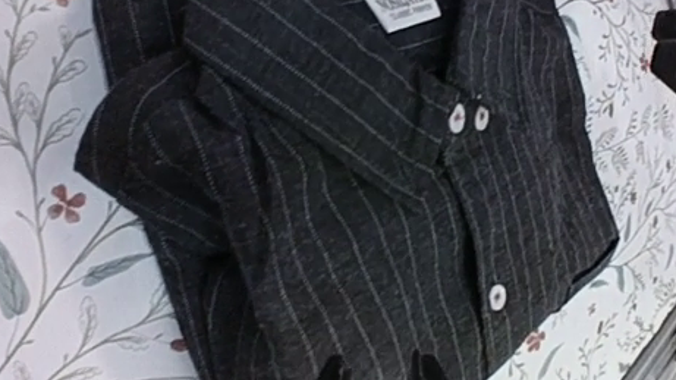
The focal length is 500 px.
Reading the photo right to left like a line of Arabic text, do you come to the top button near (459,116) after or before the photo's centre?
before
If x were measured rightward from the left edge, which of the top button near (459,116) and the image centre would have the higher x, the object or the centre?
the object
